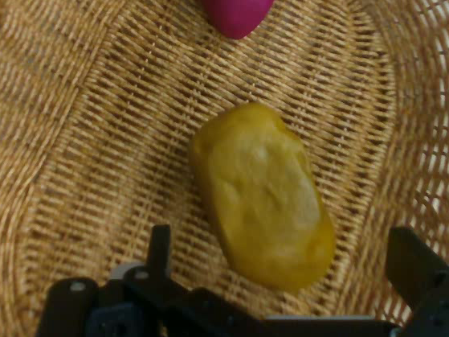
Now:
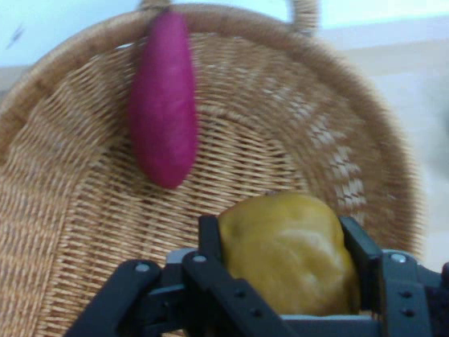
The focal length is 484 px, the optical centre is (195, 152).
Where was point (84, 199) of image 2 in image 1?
[125, 34]
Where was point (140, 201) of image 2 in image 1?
[192, 51]
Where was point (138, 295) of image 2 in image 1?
on the gripper
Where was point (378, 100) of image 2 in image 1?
out of view
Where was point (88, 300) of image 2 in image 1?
[111, 150]
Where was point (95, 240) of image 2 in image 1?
[130, 83]
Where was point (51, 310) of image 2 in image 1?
[65, 150]
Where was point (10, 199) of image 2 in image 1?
[41, 2]
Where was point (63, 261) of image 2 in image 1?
[88, 99]
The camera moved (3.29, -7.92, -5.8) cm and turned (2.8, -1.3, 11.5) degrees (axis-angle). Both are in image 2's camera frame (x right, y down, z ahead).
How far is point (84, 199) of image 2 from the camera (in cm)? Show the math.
Same point in image 1: (125, 34)
Lens distortion: small
Corrected for the turn = (125, 34) rotated by (-2.8, 1.3, -11.5) degrees = (117, 74)
Shift in y = 74 − 199 = -125 px
Pixels from centre = 74 − 152 = -78 px
Depth = (focal length × move down − pixels from centre × move ahead) / shift = (484 × (-7.92) − (-78) × (-5.8)) / (-125) = (-3833.28 − 452.4) / (-125) = -4285.68 / (-125) = 34.3 cm
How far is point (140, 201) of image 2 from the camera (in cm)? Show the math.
Same point in image 1: (192, 51)
Lens distortion: small
Corrected for the turn = (192, 51) rotated by (-2.8, 1.3, -11.5) degrees = (185, 77)
Shift in y = 77 − 201 = -124 px
Pixels from centre = 77 − 152 = -75 px
Depth = (focal length × move down − pixels from centre × move ahead) / shift = (484 × (-7.92) − (-75) × (-5.8)) / (-124) = (-3833.28 − 435) / (-124) = -4268.28 / (-124) = 34.4 cm
